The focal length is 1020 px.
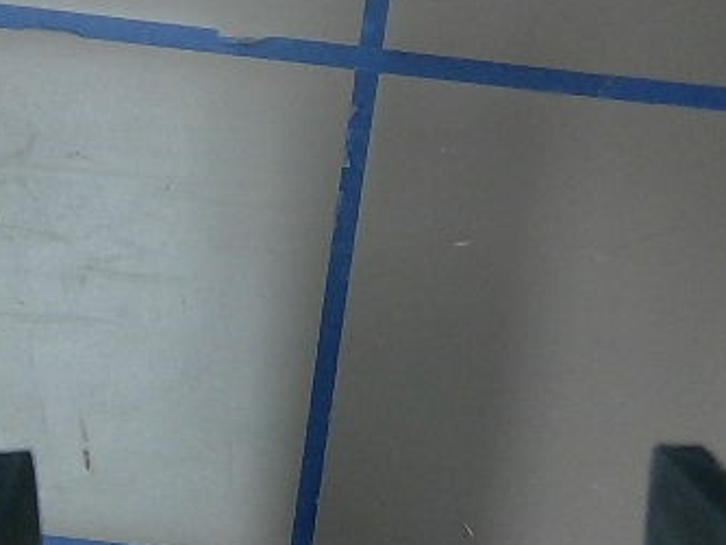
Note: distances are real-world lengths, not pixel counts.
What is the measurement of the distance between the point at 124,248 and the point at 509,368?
0.581 feet

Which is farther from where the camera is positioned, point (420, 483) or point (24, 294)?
point (420, 483)

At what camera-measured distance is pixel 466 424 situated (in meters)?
0.465

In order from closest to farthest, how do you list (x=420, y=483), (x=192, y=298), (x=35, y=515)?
(x=35, y=515), (x=192, y=298), (x=420, y=483)

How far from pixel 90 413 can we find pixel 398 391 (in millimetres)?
139

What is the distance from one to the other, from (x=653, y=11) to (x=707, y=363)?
0.156 meters

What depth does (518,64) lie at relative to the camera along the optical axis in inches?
16.80

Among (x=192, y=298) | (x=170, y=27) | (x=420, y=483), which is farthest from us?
(x=420, y=483)

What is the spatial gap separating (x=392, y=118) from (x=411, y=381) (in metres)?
0.117

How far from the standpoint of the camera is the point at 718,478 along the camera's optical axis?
13.6cm

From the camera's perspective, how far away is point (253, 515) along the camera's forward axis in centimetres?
46.9

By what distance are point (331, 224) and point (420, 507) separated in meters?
0.138

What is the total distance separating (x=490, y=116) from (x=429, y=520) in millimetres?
186

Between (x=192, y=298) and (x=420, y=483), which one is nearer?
(x=192, y=298)

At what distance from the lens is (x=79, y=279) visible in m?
0.435

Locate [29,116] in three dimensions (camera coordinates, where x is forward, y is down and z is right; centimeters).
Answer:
(41.6, -6.6, -14.1)

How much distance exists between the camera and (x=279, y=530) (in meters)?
0.472

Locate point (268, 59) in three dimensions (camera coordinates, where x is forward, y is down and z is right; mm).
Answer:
(418, -89, -39)

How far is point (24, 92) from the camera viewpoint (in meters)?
0.414

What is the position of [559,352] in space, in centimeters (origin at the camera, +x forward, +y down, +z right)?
(46.0, 3.5, 8.6)

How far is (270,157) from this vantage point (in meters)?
0.428

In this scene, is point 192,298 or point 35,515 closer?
point 35,515

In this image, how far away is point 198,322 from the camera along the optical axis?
0.444m
